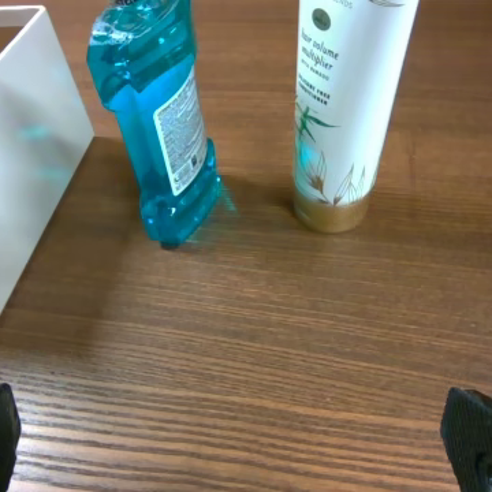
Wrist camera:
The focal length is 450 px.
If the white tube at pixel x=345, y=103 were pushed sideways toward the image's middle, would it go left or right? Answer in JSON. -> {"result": "left"}
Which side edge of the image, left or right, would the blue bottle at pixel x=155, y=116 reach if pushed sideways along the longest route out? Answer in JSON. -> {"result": "right"}
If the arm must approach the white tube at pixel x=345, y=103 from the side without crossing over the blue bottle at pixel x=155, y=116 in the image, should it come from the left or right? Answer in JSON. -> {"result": "right"}
